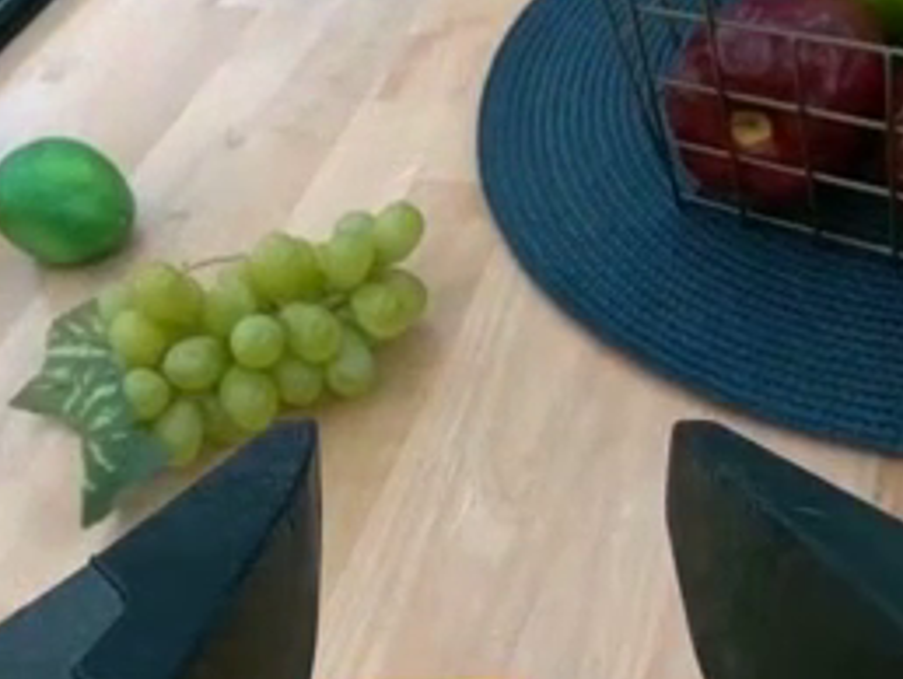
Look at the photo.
**Scanning this image right to left, as in Arabic, would you reach the lime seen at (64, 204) before or after the centre?**
after

**Would turning the camera right reduce the error in centring the lime?**
no

